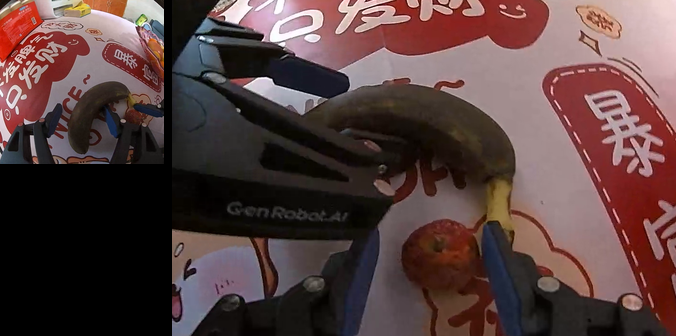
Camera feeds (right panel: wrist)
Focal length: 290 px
> Ignore everything else; how wide is the small red fruit seen at [438, 253]?
about 0.031 m
> Q: distance between the banana seen at [428, 123] and the small red fruit seen at [438, 253]?
about 0.061 m
> nearer the camera? the small red fruit seen at [438, 253] or the banana seen at [428, 123]
the small red fruit
